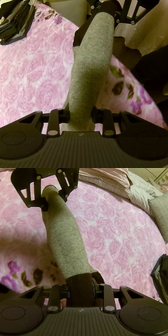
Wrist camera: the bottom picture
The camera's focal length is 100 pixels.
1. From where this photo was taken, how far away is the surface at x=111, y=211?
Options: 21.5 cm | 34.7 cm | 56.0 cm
56.0 cm
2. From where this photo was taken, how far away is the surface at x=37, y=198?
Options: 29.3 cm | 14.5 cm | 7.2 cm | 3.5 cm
14.5 cm
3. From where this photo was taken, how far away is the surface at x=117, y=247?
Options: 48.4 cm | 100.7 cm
48.4 cm
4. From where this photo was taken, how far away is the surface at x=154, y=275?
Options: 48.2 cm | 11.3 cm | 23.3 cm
48.2 cm
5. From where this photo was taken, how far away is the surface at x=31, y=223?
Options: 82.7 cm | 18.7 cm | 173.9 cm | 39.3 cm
39.3 cm
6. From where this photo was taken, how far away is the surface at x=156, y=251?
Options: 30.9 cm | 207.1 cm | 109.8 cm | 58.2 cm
58.2 cm
